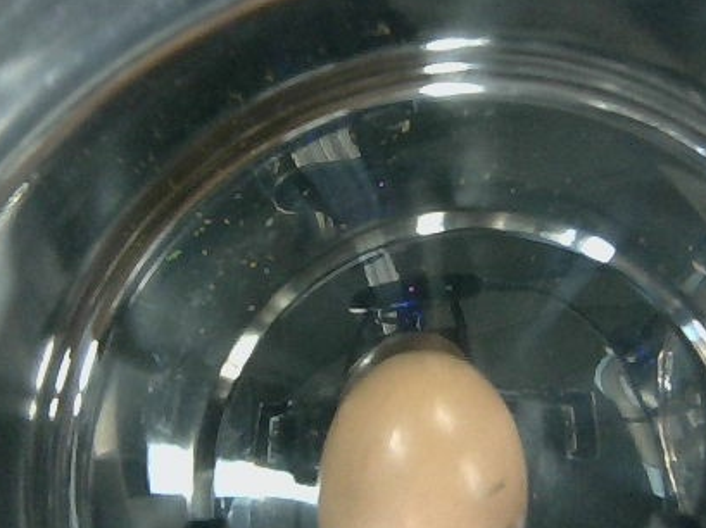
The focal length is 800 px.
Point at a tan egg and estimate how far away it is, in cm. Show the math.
Position in the image: (423, 497)
Edges: (320, 497), (525, 497)
Size in the image = 525 - 320 = 205 px
True size: about 4.0 cm
Distance from the camera = focal length * true size / size in the image = 800 * 4.0 / 205 = 15.6 cm
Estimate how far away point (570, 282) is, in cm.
19.2
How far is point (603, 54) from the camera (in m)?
0.158
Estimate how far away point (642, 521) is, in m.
0.191
